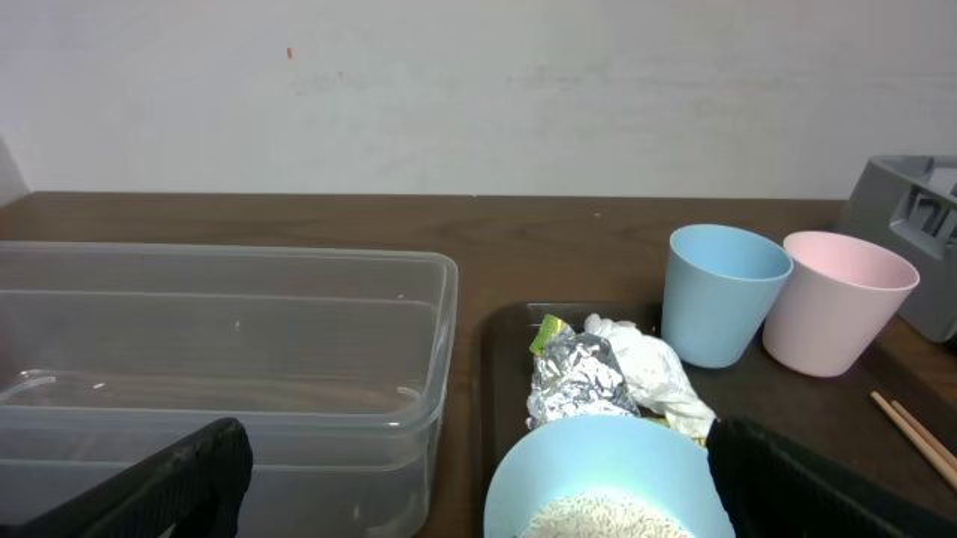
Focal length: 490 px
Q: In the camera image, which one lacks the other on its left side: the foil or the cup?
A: The foil
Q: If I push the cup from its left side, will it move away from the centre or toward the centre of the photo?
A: Away from the centre
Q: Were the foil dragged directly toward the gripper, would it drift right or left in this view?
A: Left
